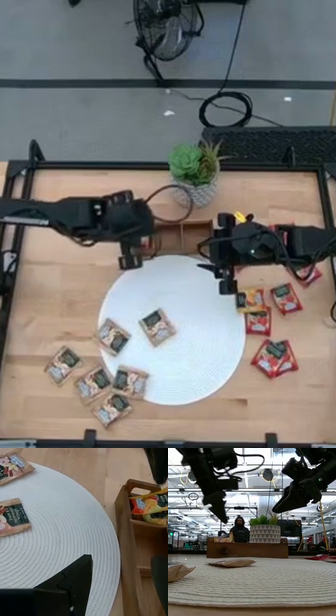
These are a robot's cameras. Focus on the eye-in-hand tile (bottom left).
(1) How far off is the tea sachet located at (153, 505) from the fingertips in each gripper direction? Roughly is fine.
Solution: right by 3 inches; up by 0 inches; forward by 6 inches
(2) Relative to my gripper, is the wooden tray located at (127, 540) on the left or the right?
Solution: right
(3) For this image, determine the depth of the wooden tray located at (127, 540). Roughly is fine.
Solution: ~10 inches
